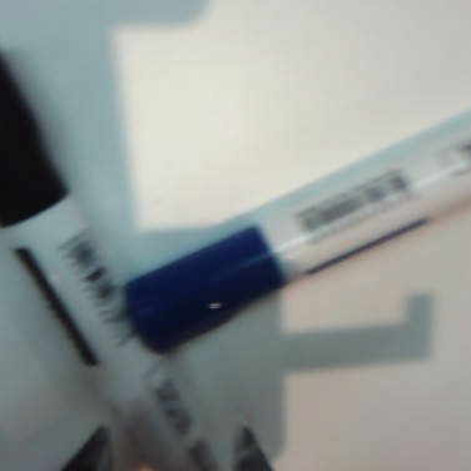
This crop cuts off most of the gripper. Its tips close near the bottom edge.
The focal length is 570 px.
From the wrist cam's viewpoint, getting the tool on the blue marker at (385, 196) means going up.
